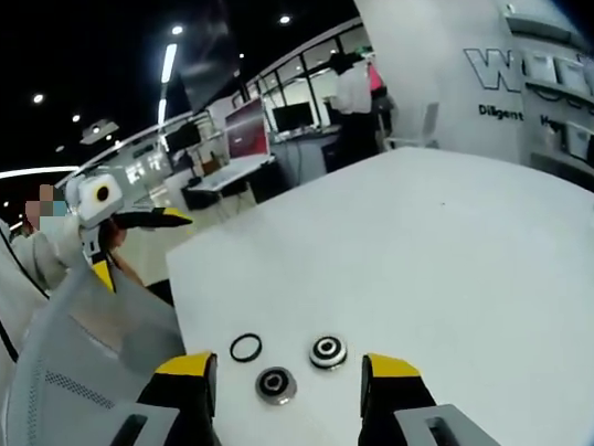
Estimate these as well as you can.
| the spot at column 181, row 369 z distance from camera | 0.08 metres. |
| lens-to-spot at column 194, row 129 distance | 3.39 metres. |
| distance from camera to the spot at column 148, row 407 | 0.05 metres. |
| distance from camera to the spot at column 327, row 137 | 2.18 metres. |
| 3D dist the spot at column 286, row 309 to the spot at column 181, row 369 | 0.25 metres. |
| the spot at column 307, row 104 range from camera | 2.80 metres. |
